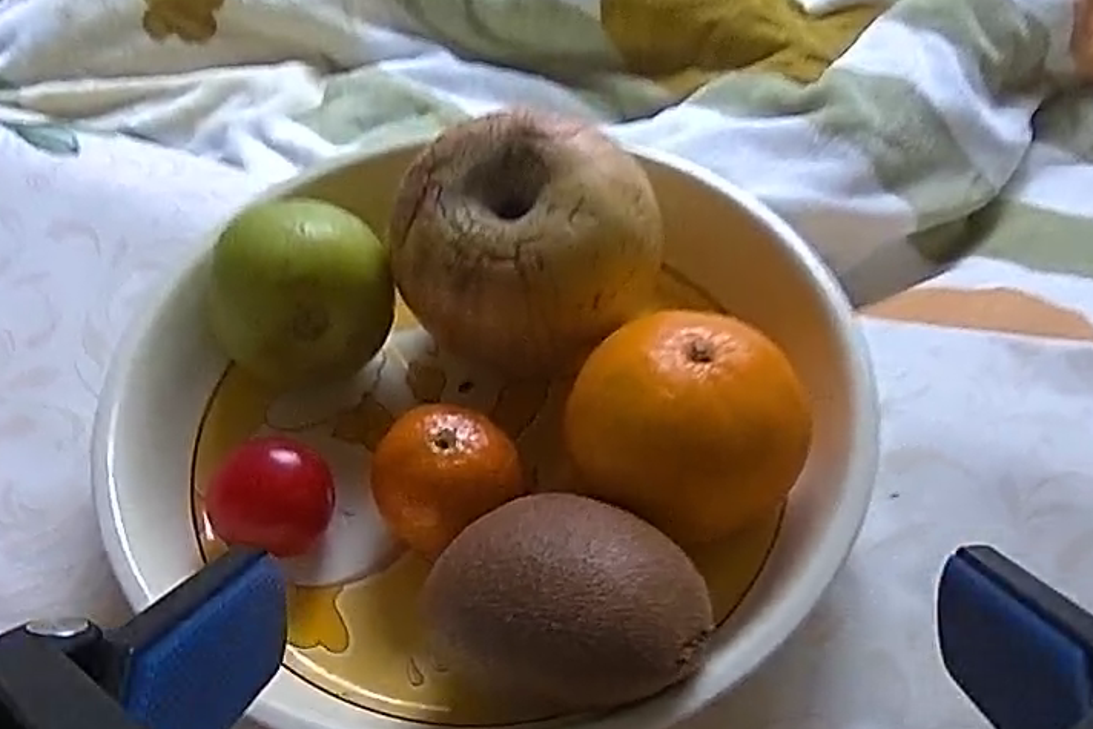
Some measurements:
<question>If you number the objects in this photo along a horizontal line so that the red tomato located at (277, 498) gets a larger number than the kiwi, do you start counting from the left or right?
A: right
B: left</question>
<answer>A: right</answer>
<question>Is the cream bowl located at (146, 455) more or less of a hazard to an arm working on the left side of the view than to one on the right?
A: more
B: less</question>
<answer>A: more</answer>
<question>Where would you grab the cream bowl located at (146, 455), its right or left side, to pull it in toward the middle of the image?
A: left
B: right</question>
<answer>B: right</answer>
